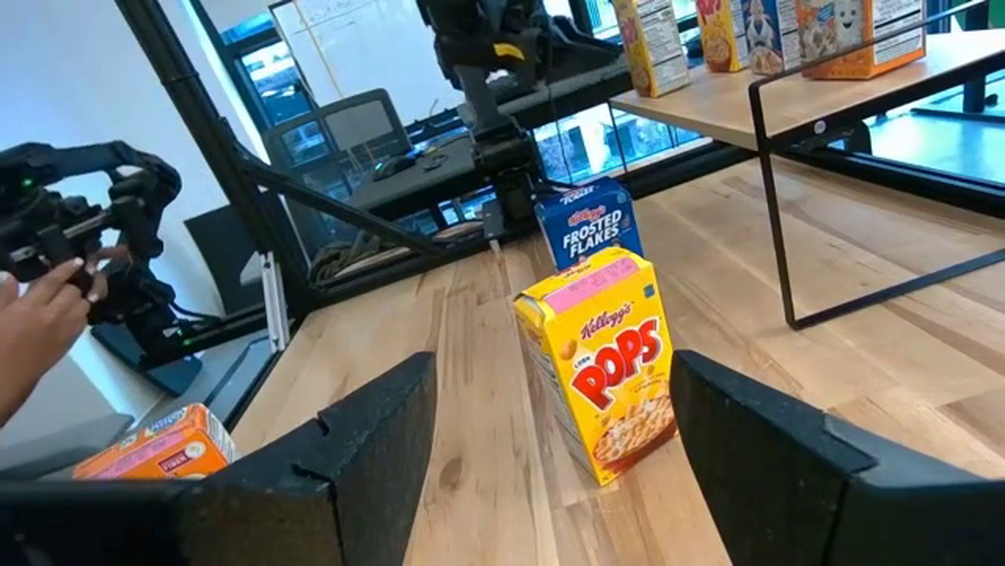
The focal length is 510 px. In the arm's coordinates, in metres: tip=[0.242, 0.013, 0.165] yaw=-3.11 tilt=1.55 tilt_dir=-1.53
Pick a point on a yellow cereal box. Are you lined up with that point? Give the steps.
Yellow cereal box: at (594, 330)
Going straight down, the gripper lands: below the picture
Gap right in the picture ≈ 0.010 m
Gap up in the picture ≈ 0.152 m
Picture right, in the arm's axes = (cos(yaw), sin(yaw)) = (cos(-3.11), sin(-3.11)) = (-1.000, -0.032)
Picture up, in the arm's axes = (-sin(yaw), cos(yaw)) = (0.032, -1.000)
Move = gap right · picture right + gap up · picture up = 0.010 · (-1.000, -0.032) + 0.152 · (0.032, -1.000) = (-0.005, -0.152) m
New position = tip + move = (0.242, 0.013) + (-0.005, -0.152) = (0.237, -0.139) m
Length of the move = √((-0.005)² + (-0.152)²) = 0.152 m
Lined up (within 0.02 m)? 0.152 ≥ 0.02, so no
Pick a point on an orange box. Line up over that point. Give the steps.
Orange box: at (182, 448)
Going straight down, the gripper lands: below the picture
Gap right in the picture ≈ -0.225 m
Gap up in the picture ≈ 0.130 m
Picture right, in the arm's axes = (cos(yaw), sin(yaw)) = (cos(-3.11), sin(-3.11)) = (-1.000, -0.032)
Picture up, in the arm's axes = (-sin(yaw), cos(yaw)) = (0.032, -1.000)
Move = gap right · picture right + gap up · picture up = -0.225 · (-1.000, -0.032) + 0.130 · (0.032, -1.000) = (0.229, -0.123) m
New position = tip + move = (0.242, 0.013) + (0.229, -0.123) = (0.471, -0.110) m
Length of the move = √(0.229² + (-0.123)²) = 0.260 m
Lined up before moving (within 0.02 m)? 0.260 ≥ 0.02, so no
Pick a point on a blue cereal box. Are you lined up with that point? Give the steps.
Blue cereal box: at (584, 219)
Going straight down, the gripper lands: below the picture
Gap right in the picture ≈ 0.030 m
Gap up in the picture ≈ 0.313 m
Picture right, in the arm's axes = (cos(yaw), sin(yaw)) = (cos(-3.11), sin(-3.11)) = (-1.000, -0.032)
Picture up, in the arm's axes = (-sin(yaw), cos(yaw)) = (0.032, -1.000)
Move = gap right · picture right + gap up · picture up = 0.030 · (-1.000, -0.032) + 0.313 · (0.032, -1.000) = (-0.020, -0.314) m
New position = tip + move = (0.242, 0.013) + (-0.020, -0.314) = (0.222, -0.301) m
Length of the move = √((-0.020)² + (-0.314)²) = 0.315 m
Lined up (within 0.02 m)? 0.315 ≥ 0.02, so no
